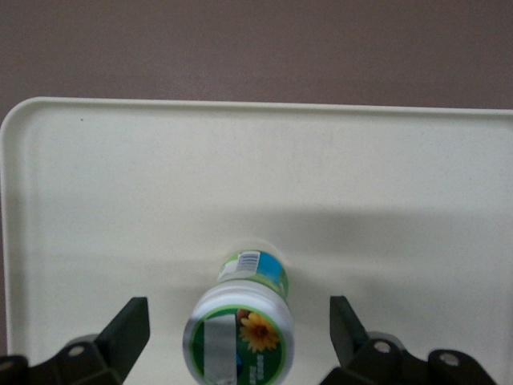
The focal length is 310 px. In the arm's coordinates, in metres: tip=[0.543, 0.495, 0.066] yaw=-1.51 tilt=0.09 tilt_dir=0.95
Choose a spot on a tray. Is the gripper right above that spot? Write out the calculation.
Tray: at (383, 204)
Spot straight below the gripper: (240, 299)
Gap right in the image ≈ 0.093 m
Gap up in the image ≈ 0.038 m
Image right, in the arm's axes = (cos(yaw), sin(yaw)) = (cos(-1.51), sin(-1.51)) = (0.061, -0.998)
Image up, in the arm's axes = (-sin(yaw), cos(yaw)) = (0.998, 0.061)
Move = gap right × image right + gap up × image up = 0.093 × (0.061, -0.998) + 0.038 × (0.998, 0.061) = (0.044, -0.090) m
New position = tip + move = (0.543, 0.495) + (0.044, -0.090) = (0.587, 0.405) m
Length of the move = √(0.044² + (-0.090)²) = 0.100 m
Lined up (within 0.02 m)? 0.100 ≥ 0.02, so no
